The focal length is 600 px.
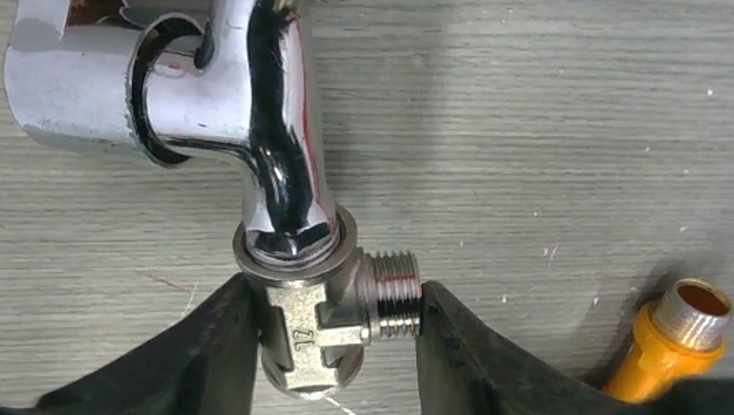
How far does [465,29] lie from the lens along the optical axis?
0.466ft

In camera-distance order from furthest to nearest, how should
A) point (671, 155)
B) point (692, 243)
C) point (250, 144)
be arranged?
1. point (692, 243)
2. point (671, 155)
3. point (250, 144)

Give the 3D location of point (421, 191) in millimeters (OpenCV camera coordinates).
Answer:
(15, -4, 168)

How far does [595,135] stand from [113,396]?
14.0 centimetres

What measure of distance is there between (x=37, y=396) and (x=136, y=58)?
0.145 metres

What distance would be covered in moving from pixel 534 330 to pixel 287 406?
0.305 ft

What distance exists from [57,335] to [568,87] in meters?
0.164

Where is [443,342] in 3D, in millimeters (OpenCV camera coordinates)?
(13, 23, 99)

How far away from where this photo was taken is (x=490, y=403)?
7.3cm

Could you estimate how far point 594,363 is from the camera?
0.756 feet

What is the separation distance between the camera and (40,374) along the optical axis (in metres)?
0.185

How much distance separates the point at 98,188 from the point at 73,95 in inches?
2.05

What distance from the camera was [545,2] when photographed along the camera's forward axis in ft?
0.464

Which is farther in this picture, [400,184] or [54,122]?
[400,184]

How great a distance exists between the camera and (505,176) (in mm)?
169

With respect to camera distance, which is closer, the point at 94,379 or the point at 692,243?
the point at 94,379

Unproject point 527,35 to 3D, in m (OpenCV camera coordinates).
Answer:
(0.038, -0.042, 0.146)

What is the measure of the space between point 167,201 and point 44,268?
1.65 inches

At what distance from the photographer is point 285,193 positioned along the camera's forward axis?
0.108m

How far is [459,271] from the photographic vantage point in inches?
7.42

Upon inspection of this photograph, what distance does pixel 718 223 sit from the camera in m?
0.196

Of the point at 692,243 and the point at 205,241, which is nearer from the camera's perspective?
the point at 205,241

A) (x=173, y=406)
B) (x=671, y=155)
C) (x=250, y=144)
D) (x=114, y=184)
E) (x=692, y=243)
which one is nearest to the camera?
(x=173, y=406)
